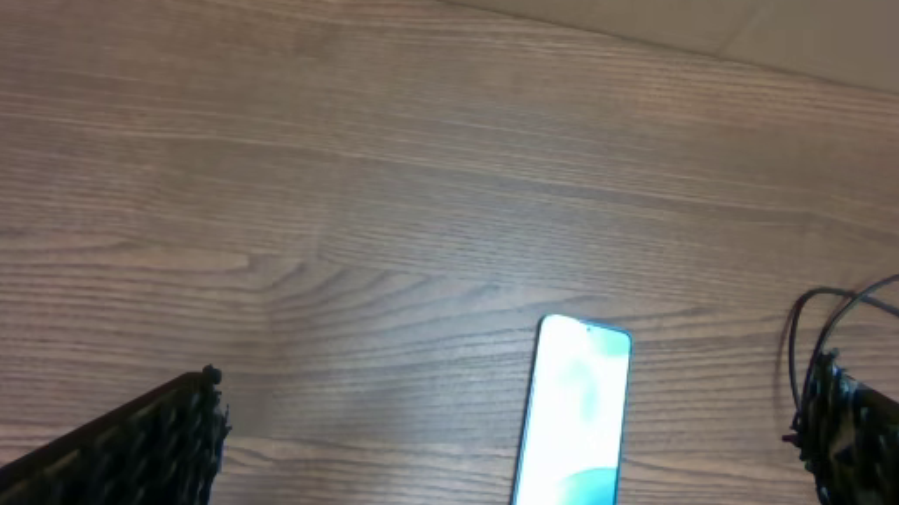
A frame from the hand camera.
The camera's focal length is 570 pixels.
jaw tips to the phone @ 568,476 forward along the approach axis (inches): 8.2
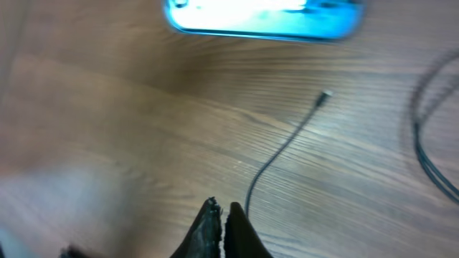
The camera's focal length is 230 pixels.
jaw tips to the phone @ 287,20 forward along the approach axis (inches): 13.6
